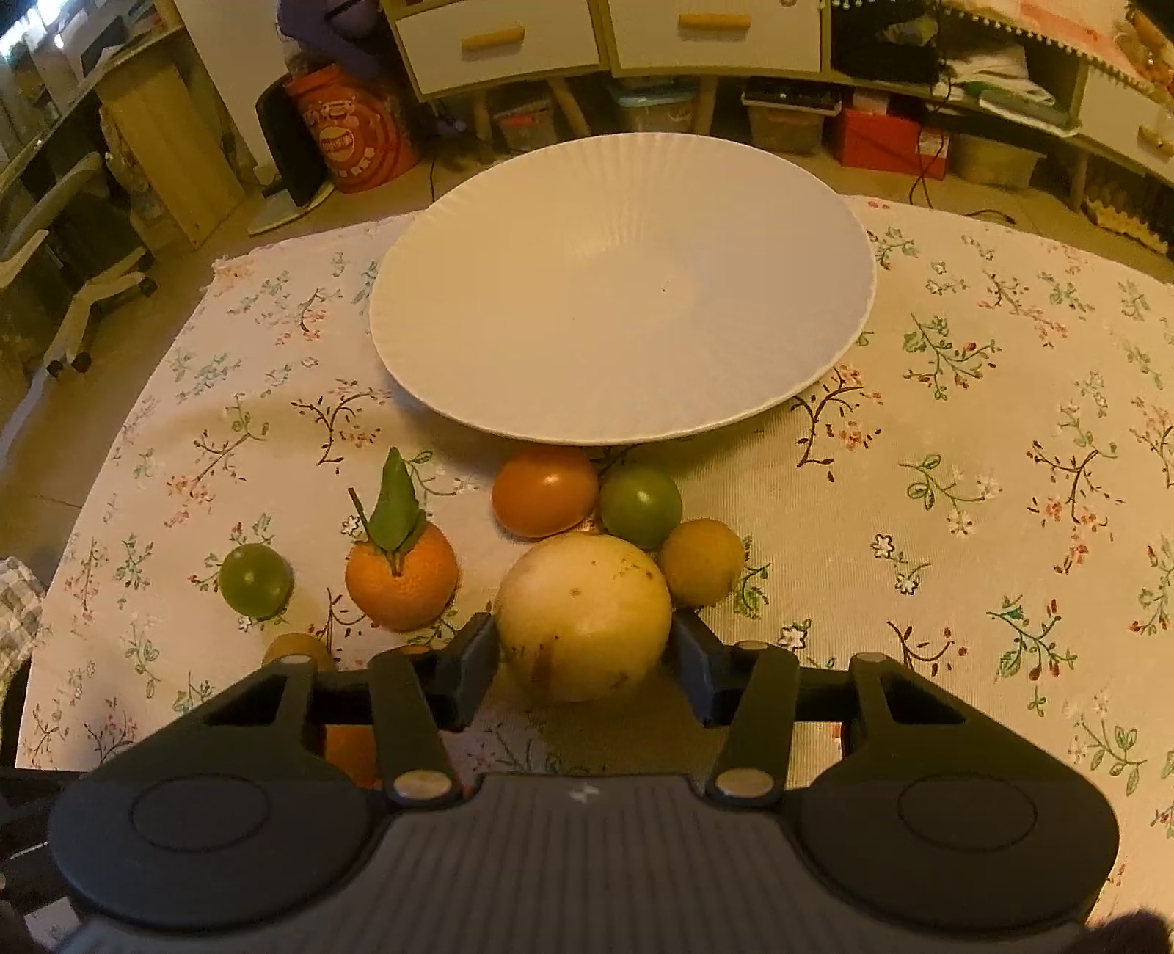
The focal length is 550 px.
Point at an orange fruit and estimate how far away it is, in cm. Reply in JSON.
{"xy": [409, 601], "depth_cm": 16.4}
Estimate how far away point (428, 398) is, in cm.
17.4
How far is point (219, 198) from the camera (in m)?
1.247
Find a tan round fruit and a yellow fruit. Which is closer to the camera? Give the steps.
Tan round fruit: pixel (585, 604), depth ≈ 12.3 cm
Yellow fruit: pixel (703, 555), depth ≈ 15.1 cm
Depths: 12.3 < 15.1
Closer to the camera: tan round fruit
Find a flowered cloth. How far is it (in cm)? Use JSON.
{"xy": [963, 505], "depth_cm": 16.0}
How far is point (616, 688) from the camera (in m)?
0.123
